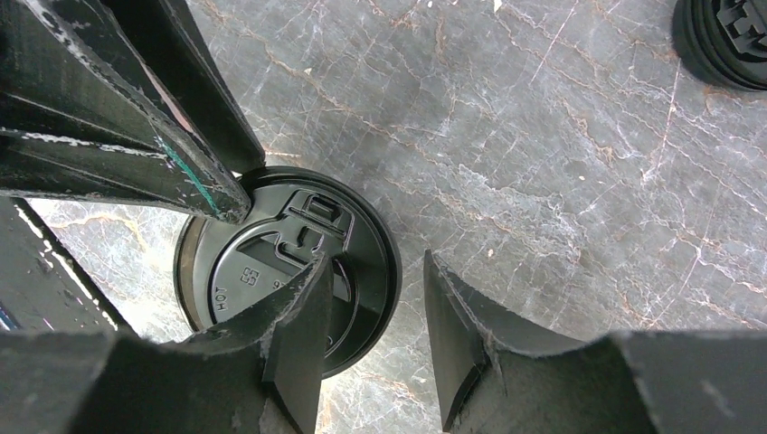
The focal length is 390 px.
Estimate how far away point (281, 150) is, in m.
0.261
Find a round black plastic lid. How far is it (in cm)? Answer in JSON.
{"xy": [238, 261], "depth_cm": 15.6}
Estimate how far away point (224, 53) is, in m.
0.262
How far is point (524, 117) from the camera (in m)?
0.248
